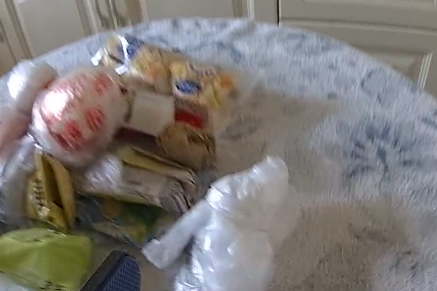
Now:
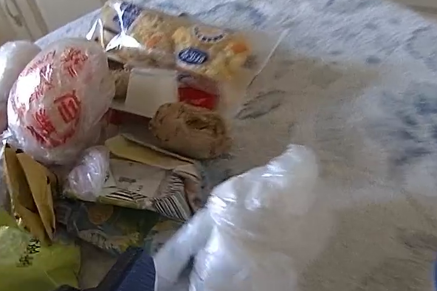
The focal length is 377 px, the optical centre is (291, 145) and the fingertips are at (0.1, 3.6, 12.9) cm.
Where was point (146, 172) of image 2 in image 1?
[150, 177]
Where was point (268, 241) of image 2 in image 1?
[253, 223]
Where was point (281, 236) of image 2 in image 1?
[262, 220]
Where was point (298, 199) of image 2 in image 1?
[275, 194]
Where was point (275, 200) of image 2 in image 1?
[258, 192]
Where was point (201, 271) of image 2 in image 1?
[202, 243]
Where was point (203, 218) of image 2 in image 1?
[203, 206]
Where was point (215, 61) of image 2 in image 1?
[206, 92]
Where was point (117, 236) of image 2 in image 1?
[127, 226]
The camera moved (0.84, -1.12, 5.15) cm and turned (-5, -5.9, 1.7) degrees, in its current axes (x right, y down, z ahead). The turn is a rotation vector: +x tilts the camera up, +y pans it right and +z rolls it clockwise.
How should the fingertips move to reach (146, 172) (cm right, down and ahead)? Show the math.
Match in image 1: (150, 177)
Lens distortion: small
Without the rotation = (150, 177) rotated by (5, 5.9, -1.7) degrees = (194, 147)
Shift in x = 194 - 146 = 48 px
Pixels from centre = 194 - 291 = -97 px
Depth = (focal length · move right - pixels from centre · move ahead) / shift = (377 · 0.84 - (-97) · 5.15) / 48 = (316.68 - (-499.55)) / 48 = 816.23 / 48 = 17.0 cm
Right of the camera ≈ -6.9 cm
Down from the camera ≈ 1.3 cm
Offset = (right, down, depth) - fingertips = (-6.9, 1.3, 17.0) - (0.1, 3.6, 12.9) = (-7.0, -2.3, 4.1) cm
Between the fingers? no
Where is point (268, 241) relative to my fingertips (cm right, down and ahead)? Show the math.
Match in image 1: (253, 223)
Lens distortion: small
Without the rotation = (253, 223) rotated by (5, 5.9, -1.7) degrees = (294, 189)
Shift in y = 189 - 241 = -52 px
Pixels from centre = 189 - 145 = 44 px
Depth = (focal length · move down - pixels from centre · move ahead) / shift = (377 · (-1.12) - 44 · 5.15) / (-52) = (-422.24 - 226.6) / (-52) = -648.84 / (-52) = 12.5 cm
Right of the camera = (x - centre x) · depth / focal length = (268 - 291) · 12.5 / 377 = -0.8 cm
Down from the camera = (y - centre y) · depth / focal length = (241 - 145) · 12.5 / 377 = 3.2 cm
Offset = (right, down, depth) - fingertips = (-0.8, 3.2, 12.5) - (0.1, 3.6, 12.9) = (-0.9, -0.4, -0.4) cm
Between the fingers? yes
